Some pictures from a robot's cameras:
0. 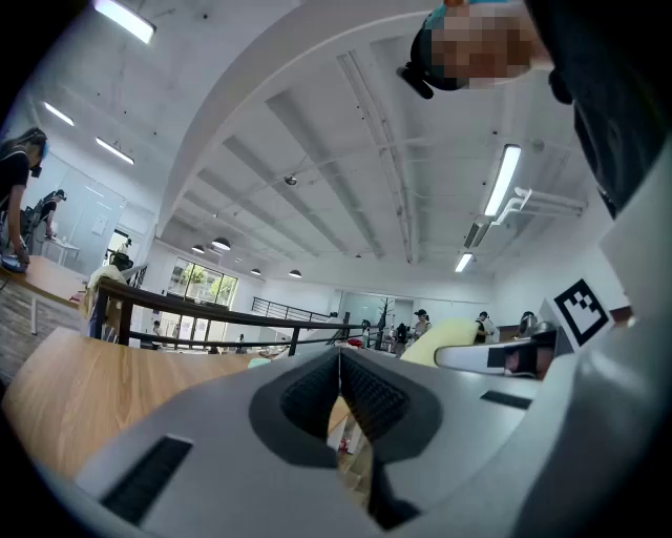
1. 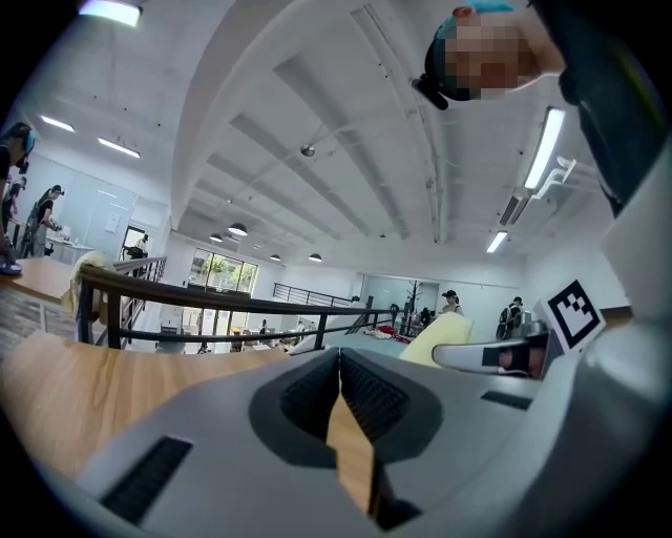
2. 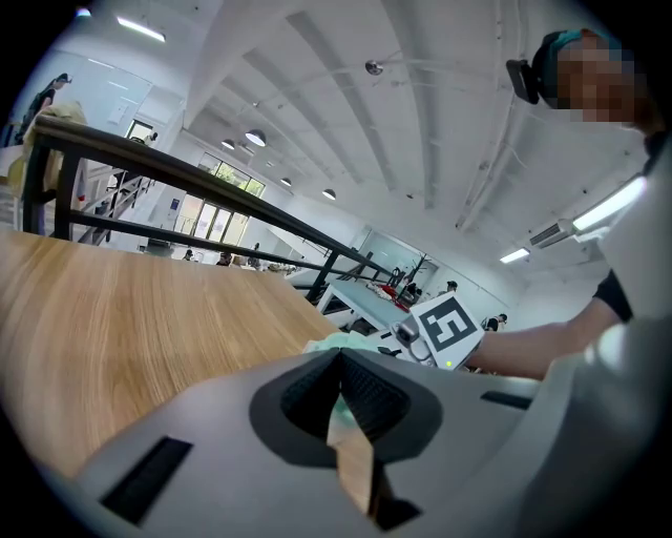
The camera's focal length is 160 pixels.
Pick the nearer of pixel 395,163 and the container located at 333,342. The container located at 333,342.
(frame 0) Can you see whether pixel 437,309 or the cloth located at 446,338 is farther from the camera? Pixel 437,309.
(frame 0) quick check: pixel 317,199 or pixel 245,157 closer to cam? Pixel 245,157.
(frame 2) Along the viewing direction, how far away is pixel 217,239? Approximately 6.30m.
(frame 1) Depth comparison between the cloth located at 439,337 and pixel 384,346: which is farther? Pixel 384,346.
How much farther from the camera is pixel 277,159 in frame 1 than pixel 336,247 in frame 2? 1.68m.
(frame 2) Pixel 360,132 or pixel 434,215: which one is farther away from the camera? Pixel 434,215.
